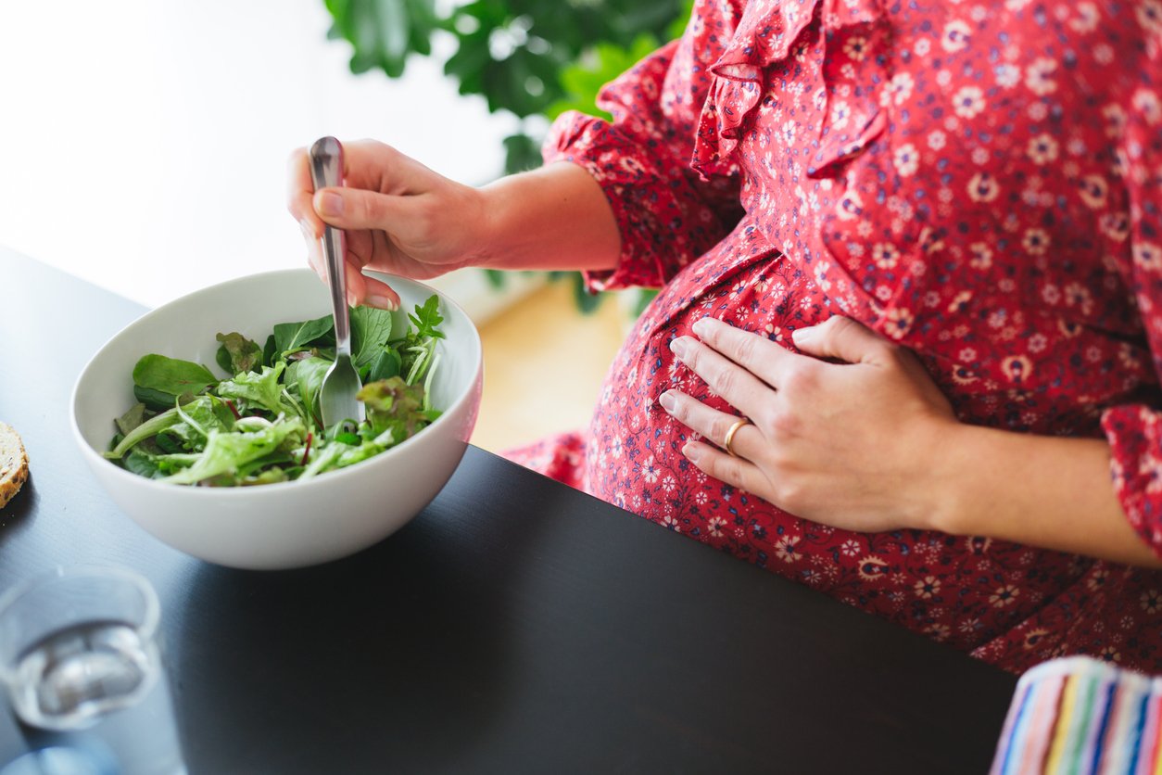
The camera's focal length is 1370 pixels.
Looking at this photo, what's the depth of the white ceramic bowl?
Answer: Roughly 69.5 cm
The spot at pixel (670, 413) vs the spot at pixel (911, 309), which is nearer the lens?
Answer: The spot at pixel (911, 309)
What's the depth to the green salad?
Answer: Roughly 80.6 cm
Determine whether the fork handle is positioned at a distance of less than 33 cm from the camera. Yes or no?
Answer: No
